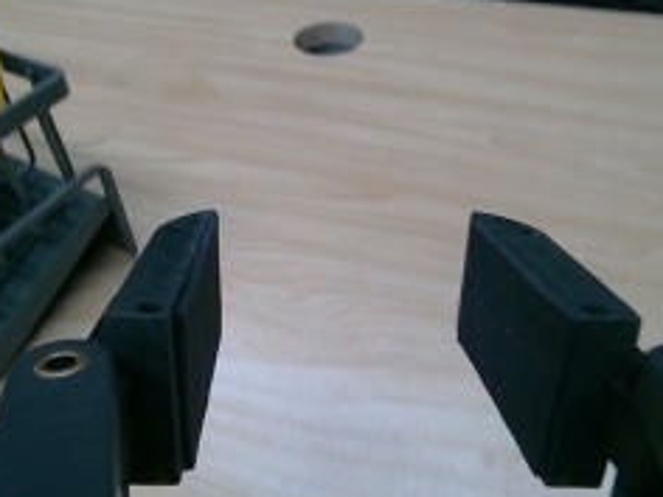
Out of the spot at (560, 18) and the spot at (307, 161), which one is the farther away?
spot at (560, 18)
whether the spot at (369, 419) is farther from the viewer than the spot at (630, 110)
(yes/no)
No
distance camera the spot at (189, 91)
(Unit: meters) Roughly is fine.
0.39
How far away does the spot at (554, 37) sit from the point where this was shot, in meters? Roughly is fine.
0.42
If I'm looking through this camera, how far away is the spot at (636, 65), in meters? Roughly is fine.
0.39
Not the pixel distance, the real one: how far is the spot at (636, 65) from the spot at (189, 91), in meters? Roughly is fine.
0.28
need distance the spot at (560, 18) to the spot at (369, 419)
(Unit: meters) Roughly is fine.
0.34
